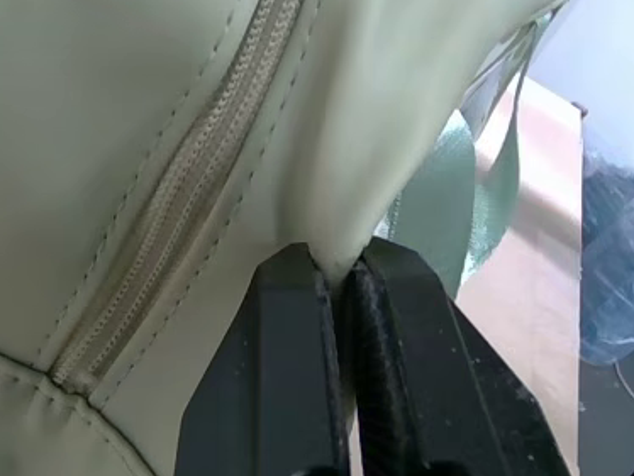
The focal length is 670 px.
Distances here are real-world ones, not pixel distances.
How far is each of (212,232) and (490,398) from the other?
5.1 centimetres

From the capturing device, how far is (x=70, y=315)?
4.32 inches

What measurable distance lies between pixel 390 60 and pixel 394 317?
4.4 centimetres

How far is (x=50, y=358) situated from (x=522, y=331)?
0.303 m

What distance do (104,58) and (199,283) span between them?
37 mm

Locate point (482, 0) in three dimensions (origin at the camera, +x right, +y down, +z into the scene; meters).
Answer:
(0.027, -0.040, 0.112)

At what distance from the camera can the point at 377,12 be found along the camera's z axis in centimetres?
10.0

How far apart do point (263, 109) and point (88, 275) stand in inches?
1.57

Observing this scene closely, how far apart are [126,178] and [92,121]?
1.0 centimetres

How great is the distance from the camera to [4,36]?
100 millimetres

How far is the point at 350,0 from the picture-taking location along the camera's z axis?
0.099 metres

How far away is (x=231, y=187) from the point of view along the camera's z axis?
9.8 centimetres

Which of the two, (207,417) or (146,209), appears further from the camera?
(146,209)

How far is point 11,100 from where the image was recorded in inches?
3.96

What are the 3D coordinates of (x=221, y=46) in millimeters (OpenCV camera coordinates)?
(-14, -28, 97)

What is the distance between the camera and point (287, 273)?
0.274 ft

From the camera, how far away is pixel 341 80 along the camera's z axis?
9.6cm

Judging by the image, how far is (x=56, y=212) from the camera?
4.11 inches

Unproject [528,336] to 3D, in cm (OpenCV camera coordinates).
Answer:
(11.3, 5.3, 37.0)
